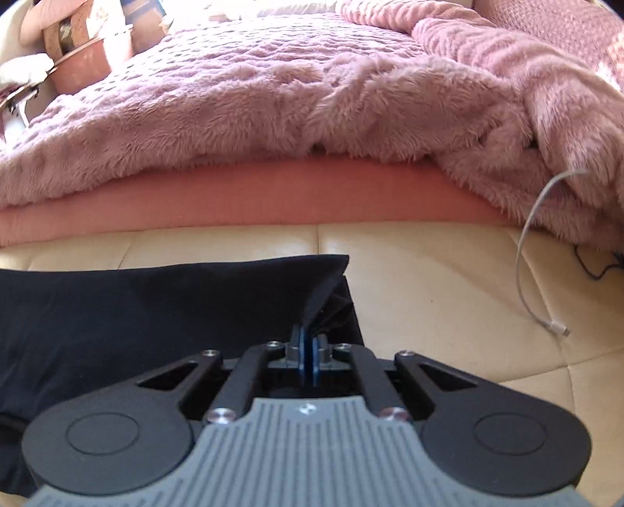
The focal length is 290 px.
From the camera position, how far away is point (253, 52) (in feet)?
1.66

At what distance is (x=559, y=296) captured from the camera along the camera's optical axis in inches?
7.38

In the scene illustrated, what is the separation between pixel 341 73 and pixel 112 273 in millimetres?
309

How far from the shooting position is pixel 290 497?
0.112 feet

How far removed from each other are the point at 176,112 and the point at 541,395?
1.378 feet

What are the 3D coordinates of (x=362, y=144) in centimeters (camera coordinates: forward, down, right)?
(28.1, -12.0, 5.4)

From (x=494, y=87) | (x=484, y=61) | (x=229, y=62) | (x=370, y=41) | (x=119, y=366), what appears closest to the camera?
(x=119, y=366)

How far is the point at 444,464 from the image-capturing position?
0.04 meters

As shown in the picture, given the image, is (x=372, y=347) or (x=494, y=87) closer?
(x=372, y=347)

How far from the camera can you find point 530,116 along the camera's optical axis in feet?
0.65

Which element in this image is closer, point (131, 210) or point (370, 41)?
point (131, 210)

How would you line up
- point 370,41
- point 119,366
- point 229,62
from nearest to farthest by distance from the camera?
1. point 119,366
2. point 229,62
3. point 370,41

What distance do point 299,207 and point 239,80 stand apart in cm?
16.6

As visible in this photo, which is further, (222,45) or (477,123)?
(222,45)

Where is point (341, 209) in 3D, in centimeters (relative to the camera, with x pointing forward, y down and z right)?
(26.7, -4.8, 2.9)

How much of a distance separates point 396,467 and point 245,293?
0.470ft

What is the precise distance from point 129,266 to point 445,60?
1.310 feet

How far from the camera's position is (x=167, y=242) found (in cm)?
25.6

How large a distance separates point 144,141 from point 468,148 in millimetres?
350

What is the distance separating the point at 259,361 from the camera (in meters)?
0.08

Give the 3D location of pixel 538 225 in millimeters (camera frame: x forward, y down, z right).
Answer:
(239, -38, 242)

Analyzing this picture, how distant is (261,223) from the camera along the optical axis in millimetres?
266

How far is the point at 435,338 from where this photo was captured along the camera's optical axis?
0.18 meters
